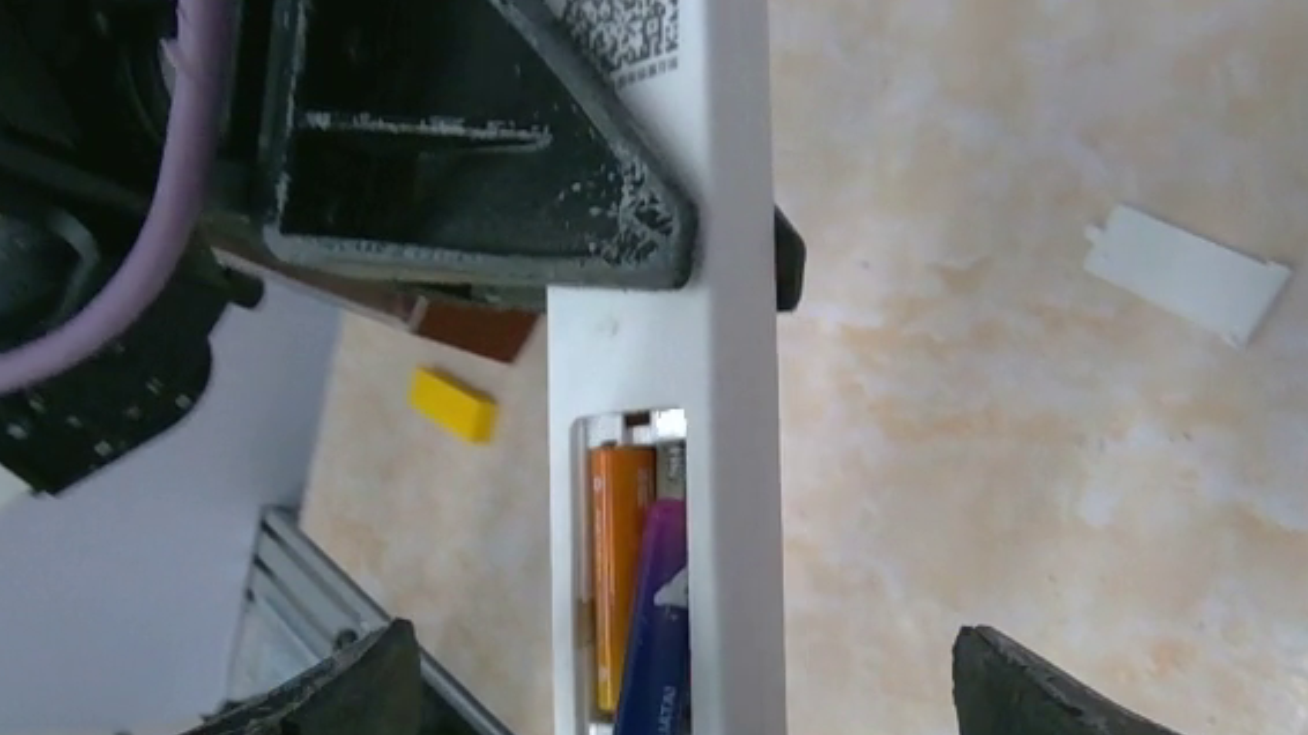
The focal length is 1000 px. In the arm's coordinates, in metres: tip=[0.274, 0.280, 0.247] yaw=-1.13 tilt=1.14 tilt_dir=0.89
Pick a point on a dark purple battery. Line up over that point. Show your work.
Dark purple battery: pixel (657, 650)
Where the gripper would land: (698, 645)
Offset right in the image ≈ -0.005 m
Offset up in the image ≈ -0.001 m
Image right, in the arm's axes = (cos(yaw), sin(yaw)) = (cos(-1.13), sin(-1.13)) = (0.427, -0.904)
Image up, in the arm's axes = (-sin(yaw), cos(yaw)) = (0.904, 0.427)
Move = offset right × image right + offset up × image up = -0.005 × (0.427, -0.904) + (-0.001) × (0.904, 0.427) = (-0.003, 0.004) m
Goal = tip + move = (0.274, 0.280) + (-0.003, 0.004) = (0.271, 0.284) m
Distance to move = √((-0.003)² + 0.004²) = 0.005 m
Lined up already (within 0.02 m)? 0.005 < 0.02, so yes
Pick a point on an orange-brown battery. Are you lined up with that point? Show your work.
Orange-brown battery: pixel (615, 572)
Where the gripper would land: (698, 645)
Offset right in the image ≈ -0.016 m
Offset up in the image ≈ 0.011 m
Image right, in the arm's axes = (cos(yaw), sin(yaw)) = (cos(-1.13), sin(-1.13)) = (0.427, -0.904)
Image up, in the arm's axes = (-sin(yaw), cos(yaw)) = (0.904, 0.427)
Move = offset right × image right + offset up × image up = -0.016 × (0.427, -0.904) + 0.011 × (0.904, 0.427) = (0.003, 0.019) m
Goal = tip + move = (0.274, 0.280) + (0.003, 0.019) = (0.277, 0.299) m
Distance to move = √(0.003² + 0.019²) = 0.019 m
Lined up (within 0.02 m)? 0.019 < 0.02, so yes
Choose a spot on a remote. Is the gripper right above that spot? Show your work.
Remote: pixel (726, 294)
Where the gripper would land: (698, 645)
Offset right in the image ≈ 0.005 m
Offset up in the image ≈ 0.053 m
Image right, in the arm's axes = (cos(yaw), sin(yaw)) = (cos(-1.13), sin(-1.13)) = (0.427, -0.904)
Image up, in the arm's axes = (-sin(yaw), cos(yaw)) = (0.904, 0.427)
Move = offset right × image right + offset up × image up = 0.005 × (0.427, -0.904) + 0.053 × (0.904, 0.427) = (0.050, 0.018) m
Goal = tip + move = (0.274, 0.280) + (0.050, 0.018) = (0.324, 0.298) m
Distance to move = √(0.050² + 0.018²) = 0.053 m
Lined up (within 0.02 m)? 0.053 ≥ 0.02, so no
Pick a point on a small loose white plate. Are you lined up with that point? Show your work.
Small loose white plate: pixel (1182, 271)
Where the gripper would land: (698, 645)
Offset right in the image ≈ 0.005 m
Offset up in the image ≈ 0.113 m
Image right, in the arm's axes = (cos(yaw), sin(yaw)) = (cos(-1.13), sin(-1.13)) = (0.427, -0.904)
Image up, in the arm's axes = (-sin(yaw), cos(yaw)) = (0.904, 0.427)
Move = offset right × image right + offset up × image up = 0.005 × (0.427, -0.904) + 0.113 × (0.904, 0.427) = (0.104, 0.044) m
Goal = tip + move = (0.274, 0.280) + (0.104, 0.044) = (0.378, 0.324) m
Distance to move = √(0.104² + 0.044²) = 0.113 m
Lined up (within 0.02 m)? 0.113 ≥ 0.02, so no
